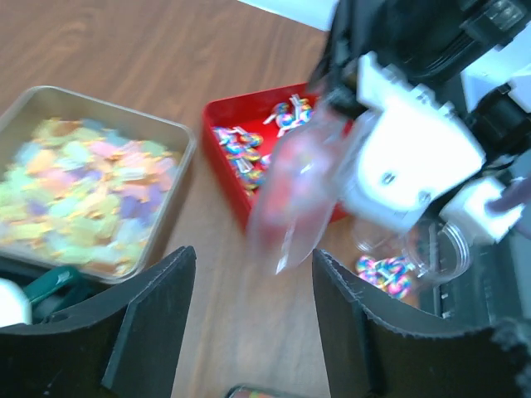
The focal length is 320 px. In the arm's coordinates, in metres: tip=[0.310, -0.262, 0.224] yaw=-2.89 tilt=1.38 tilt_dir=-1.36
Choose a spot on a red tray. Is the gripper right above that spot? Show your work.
Red tray: pixel (246, 111)
Going straight down, the gripper lands at: (224, 329)
Gap right in the picture ≈ 0.010 m
Gap up in the picture ≈ 0.276 m
Picture right, in the arm's axes = (cos(yaw), sin(yaw)) = (cos(-2.89), sin(-2.89)) = (-0.969, -0.249)
Picture up, in the arm's axes = (-sin(yaw), cos(yaw)) = (0.249, -0.969)
Move = gap right * picture right + gap up * picture up = 0.010 * (-0.969, -0.249) + 0.276 * (0.249, -0.969) = (0.059, -0.270) m
Target = tip + move = (0.310, -0.262) + (0.059, -0.270) = (0.369, -0.532) m
Distance to move = sqrt(0.059^2 + (-0.270)^2) = 0.276 m
Lined up (within 0.02 m)? 0.276 >= 0.02, so no
